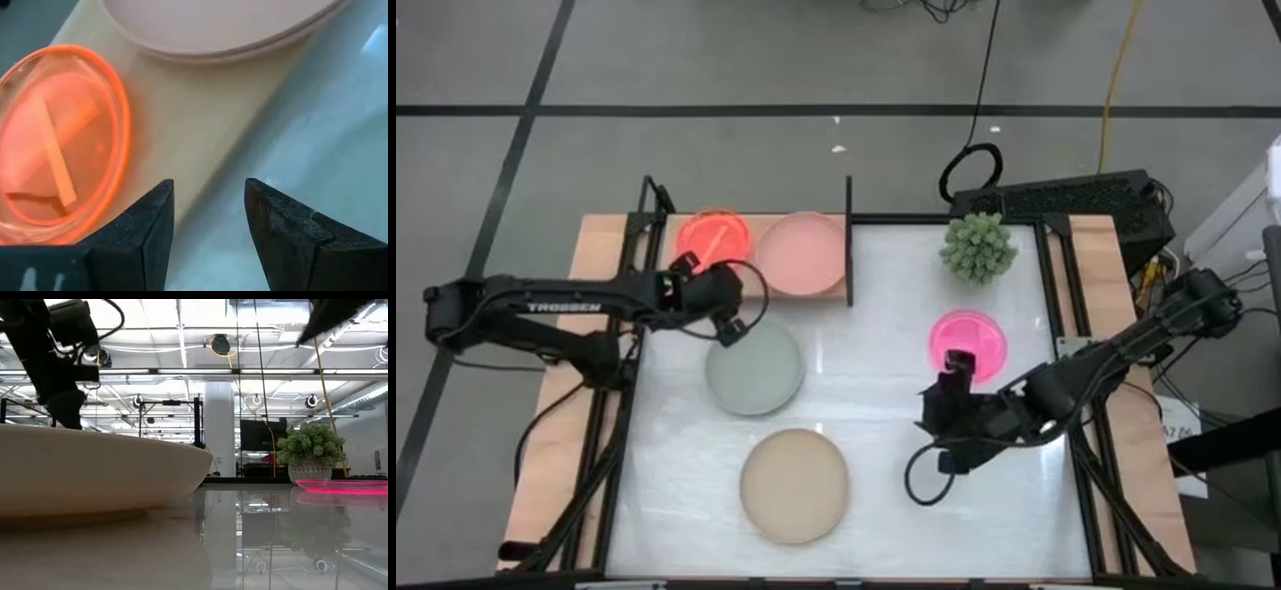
the grey-green plate at pixel (386, 153) left-right offset from the gripper axis (meters): 0.115 right
fingertip-to-orange plate at pixel (47, 158) distance (meters): 0.164
camera-to-grey-green plate at pixel (386, 153) distance (meters): 0.163
